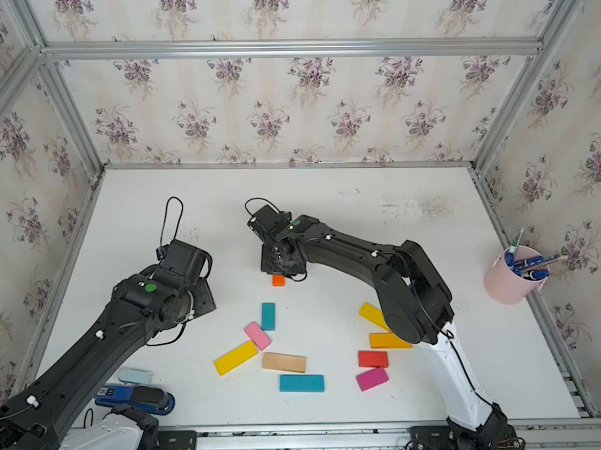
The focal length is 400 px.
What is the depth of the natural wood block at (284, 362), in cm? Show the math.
Actual size ≈ 9.4 cm
Endpoints: (262, 359), (306, 365)
Size in pixels = √((306 - 262)² + (365 - 359)²) = 44 px
Distance from the camera = focal length × actual size / size in pixels = 400 × 9.4 / 44 = 85.5 cm
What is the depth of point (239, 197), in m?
0.865
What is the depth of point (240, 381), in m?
0.836
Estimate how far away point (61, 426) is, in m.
0.424
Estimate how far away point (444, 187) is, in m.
1.193
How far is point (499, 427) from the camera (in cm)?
66.8
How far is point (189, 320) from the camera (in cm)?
73.1
